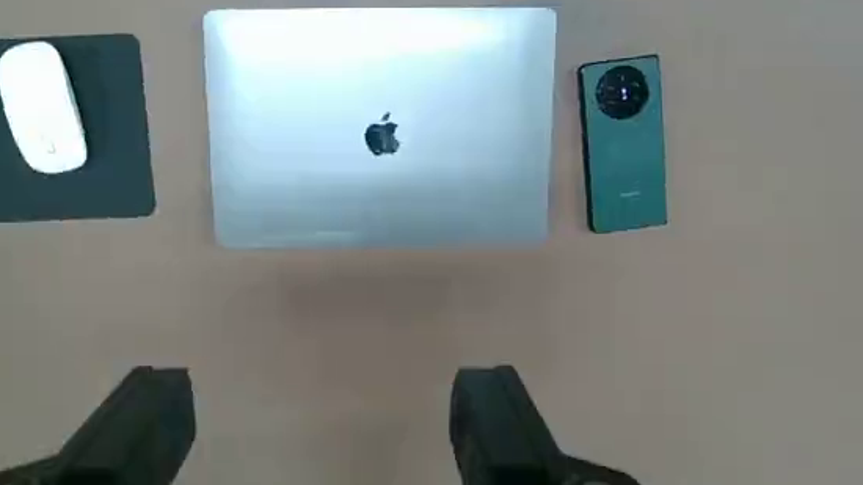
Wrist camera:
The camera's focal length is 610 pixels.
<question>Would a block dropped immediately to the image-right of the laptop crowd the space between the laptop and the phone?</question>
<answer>yes</answer>
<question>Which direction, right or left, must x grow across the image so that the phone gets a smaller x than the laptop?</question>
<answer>left</answer>
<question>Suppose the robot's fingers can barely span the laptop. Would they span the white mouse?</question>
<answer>yes</answer>
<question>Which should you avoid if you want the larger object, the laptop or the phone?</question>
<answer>the phone</answer>
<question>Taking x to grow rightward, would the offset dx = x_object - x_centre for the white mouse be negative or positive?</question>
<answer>negative</answer>
